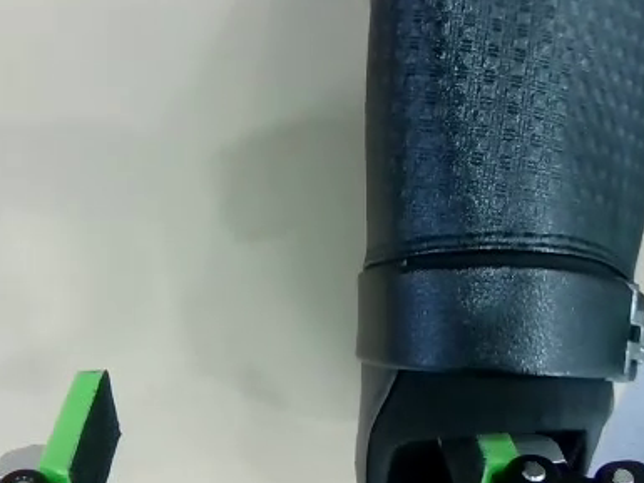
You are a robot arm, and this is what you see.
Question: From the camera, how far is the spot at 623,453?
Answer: 162.1 centimeters

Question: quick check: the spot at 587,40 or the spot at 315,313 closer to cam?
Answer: The spot at 587,40

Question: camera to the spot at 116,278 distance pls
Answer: 23.0 centimeters

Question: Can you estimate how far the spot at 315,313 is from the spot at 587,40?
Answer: 14.5 centimeters

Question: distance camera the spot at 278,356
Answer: 24.6 centimeters

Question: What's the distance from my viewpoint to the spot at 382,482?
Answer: 14.1 centimeters

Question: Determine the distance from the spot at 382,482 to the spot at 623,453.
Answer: 183.4 centimeters

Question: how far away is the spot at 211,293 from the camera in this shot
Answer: 23.0 centimeters

